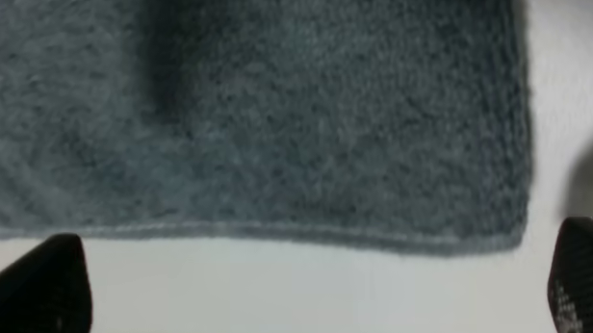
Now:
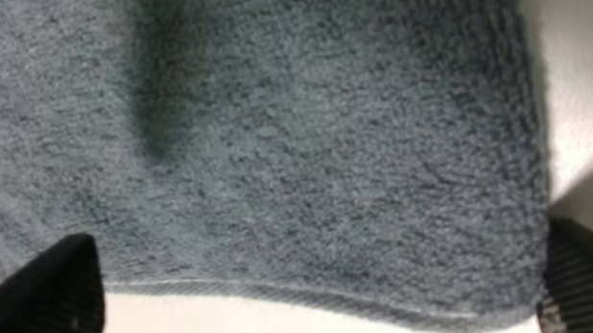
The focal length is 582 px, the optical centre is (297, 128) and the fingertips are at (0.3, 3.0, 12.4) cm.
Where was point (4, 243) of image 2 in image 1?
out of view
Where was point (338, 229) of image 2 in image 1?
[324, 168]
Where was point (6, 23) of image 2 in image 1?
out of view
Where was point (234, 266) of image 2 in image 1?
[220, 208]
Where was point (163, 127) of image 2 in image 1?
[152, 64]
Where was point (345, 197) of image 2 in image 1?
[330, 135]
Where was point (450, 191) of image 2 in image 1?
[433, 125]
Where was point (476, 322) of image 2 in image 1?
[459, 246]
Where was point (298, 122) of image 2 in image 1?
[286, 58]
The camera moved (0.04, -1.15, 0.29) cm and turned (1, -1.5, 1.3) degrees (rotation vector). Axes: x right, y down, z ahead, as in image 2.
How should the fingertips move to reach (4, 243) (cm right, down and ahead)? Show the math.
In image 1: out of view, so can't triangulate
Depth ≈ 18.8 cm
Right of the camera ≈ -9.3 cm
Down from the camera ≈ 3.7 cm
Offset = (right, down, depth) − fingertips = (-9.3, 3.7, 18.8) − (0.3, 3.0, 12.4) = (-9.6, 0.7, 6.4) cm
Between the fingers? no
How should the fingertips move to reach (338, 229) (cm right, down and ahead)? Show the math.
In image 1: (324, 168)
Lens distortion: small
Without the rotation = (324, 168) rotated by (-1, 1.5, -1.3) degrees = (340, 177)
Shift in y = 177 − 229 = -52 px
Pixels from centre = 177 − 128 = 49 px
Depth = (focal length × move down − pixels from centre × move ahead) ÷ shift = (582 × (-1.15) − 49 × 0.29) ÷ (-52) = (-669.3 − 14.21) ÷ (-52) = -683.51 ÷ (-52) = 13.1 cm
Right of the camera = (x − centre x) × depth ÷ focal length = (338 − 297) × 13.1 ÷ 582 = 0.9 cm
Down from the camera = (y − centre y) × depth ÷ focal length = (229 − 128) × 13.1 ÷ 582 = 2.3 cm
Offset = (right, down, depth) − fingertips = (0.9, 2.3, 13.1) − (0.3, 3.0, 12.4) = (0.6, -0.7, 0.7) cm
Between the fingers? maybe
